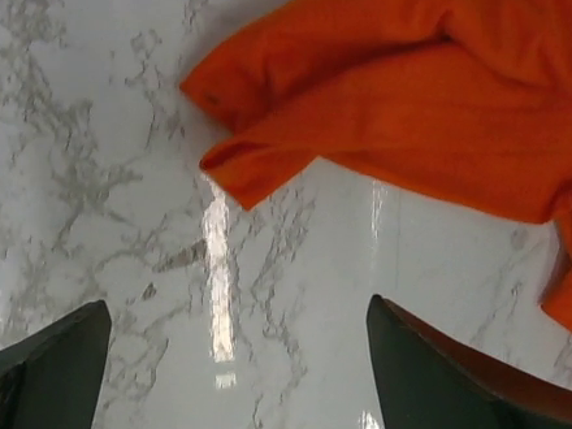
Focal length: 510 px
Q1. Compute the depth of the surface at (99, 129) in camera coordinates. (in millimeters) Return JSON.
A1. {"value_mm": 199}

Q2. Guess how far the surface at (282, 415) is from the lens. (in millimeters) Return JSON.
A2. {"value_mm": 265}

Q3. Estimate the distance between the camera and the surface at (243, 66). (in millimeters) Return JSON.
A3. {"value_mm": 201}

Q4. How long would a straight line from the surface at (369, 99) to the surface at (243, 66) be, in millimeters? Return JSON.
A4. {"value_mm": 52}

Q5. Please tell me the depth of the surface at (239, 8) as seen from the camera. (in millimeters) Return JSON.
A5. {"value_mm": 212}

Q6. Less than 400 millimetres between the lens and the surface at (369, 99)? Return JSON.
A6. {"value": true}

